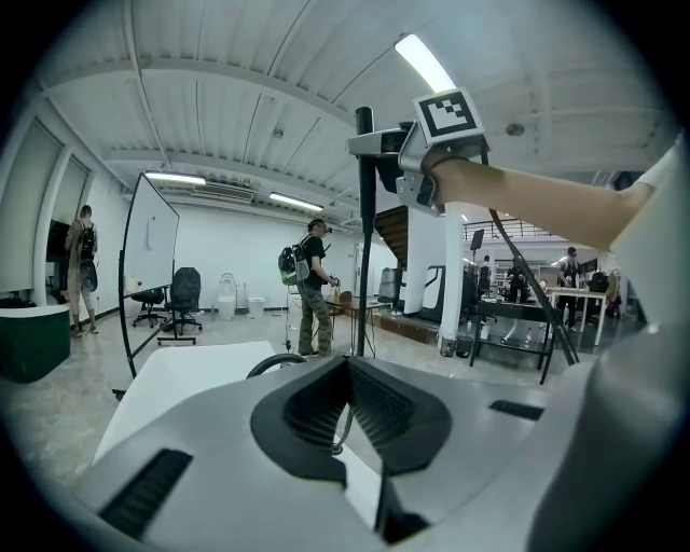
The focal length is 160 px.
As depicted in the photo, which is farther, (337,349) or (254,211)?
(254,211)

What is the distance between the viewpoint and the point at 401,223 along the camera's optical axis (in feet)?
13.131

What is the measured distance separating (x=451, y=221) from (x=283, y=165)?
3043mm

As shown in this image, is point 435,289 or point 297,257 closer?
point 297,257

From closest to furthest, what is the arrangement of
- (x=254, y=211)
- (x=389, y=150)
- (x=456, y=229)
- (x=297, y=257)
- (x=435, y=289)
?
(x=389, y=150), (x=297, y=257), (x=456, y=229), (x=435, y=289), (x=254, y=211)

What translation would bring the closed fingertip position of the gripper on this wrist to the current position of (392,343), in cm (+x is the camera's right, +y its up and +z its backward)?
(83.4, -109.2, -250.2)

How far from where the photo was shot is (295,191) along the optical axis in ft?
11.341

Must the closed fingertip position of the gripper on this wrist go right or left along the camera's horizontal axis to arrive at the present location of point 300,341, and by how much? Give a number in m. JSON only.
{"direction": "left", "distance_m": 0.570}

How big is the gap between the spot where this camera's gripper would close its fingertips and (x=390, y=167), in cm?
26.4

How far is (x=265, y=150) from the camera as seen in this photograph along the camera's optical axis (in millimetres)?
2087

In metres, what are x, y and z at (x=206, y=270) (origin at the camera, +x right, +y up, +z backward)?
(-3.371, 0.155, -3.342)

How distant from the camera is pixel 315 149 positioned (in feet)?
7.014

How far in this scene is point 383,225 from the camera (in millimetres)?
4435

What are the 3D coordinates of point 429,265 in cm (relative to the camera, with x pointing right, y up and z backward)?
(178.3, 22.0, -315.9)

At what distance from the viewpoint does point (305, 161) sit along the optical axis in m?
2.421

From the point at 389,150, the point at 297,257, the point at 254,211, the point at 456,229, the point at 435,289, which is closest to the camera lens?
the point at 389,150

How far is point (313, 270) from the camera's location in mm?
1836

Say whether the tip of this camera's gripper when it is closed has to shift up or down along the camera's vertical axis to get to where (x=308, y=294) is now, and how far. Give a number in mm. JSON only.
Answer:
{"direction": "down", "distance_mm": 161}

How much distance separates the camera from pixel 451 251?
2.294 meters

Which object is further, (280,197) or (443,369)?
(280,197)

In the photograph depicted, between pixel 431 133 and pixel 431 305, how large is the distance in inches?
129.78

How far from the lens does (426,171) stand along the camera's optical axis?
16.9 centimetres

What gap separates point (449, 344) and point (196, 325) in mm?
4204

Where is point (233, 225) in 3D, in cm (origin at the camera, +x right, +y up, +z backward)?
(-284.2, 130.7, -367.1)

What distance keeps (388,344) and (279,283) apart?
3.312 metres

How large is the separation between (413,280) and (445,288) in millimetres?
847

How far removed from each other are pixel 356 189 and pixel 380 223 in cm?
139.9
